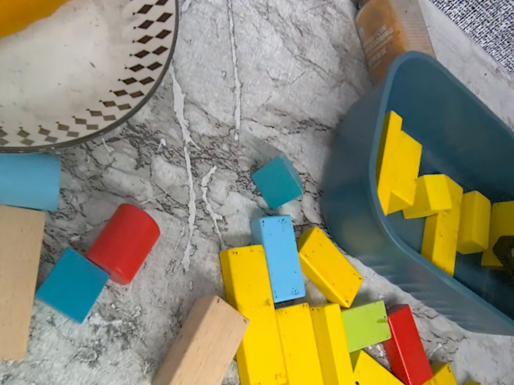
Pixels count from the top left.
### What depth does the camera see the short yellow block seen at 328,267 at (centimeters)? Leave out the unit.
29.3

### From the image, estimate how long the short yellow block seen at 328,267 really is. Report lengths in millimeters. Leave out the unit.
62

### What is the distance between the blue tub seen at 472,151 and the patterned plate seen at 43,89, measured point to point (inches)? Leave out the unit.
14.7

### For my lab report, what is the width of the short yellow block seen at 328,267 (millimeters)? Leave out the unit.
33

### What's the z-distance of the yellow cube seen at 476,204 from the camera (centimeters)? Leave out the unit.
35.8

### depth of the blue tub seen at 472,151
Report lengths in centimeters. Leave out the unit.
37.0

